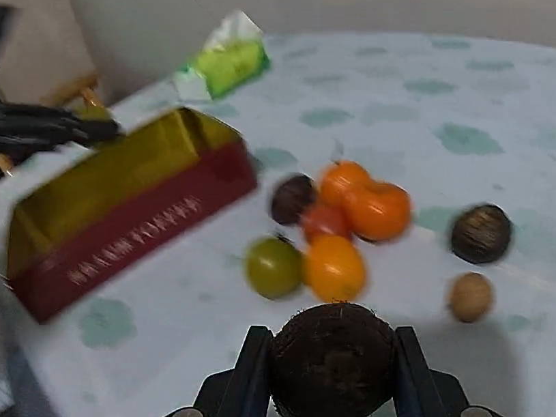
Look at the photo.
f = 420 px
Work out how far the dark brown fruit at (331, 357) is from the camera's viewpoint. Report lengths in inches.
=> 4 inches
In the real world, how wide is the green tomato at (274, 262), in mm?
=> 33 millimetres
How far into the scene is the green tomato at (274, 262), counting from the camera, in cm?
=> 24 centimetres
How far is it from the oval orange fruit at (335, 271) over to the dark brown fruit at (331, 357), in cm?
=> 12 centimetres
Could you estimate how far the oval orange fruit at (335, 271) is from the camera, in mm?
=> 224 millimetres
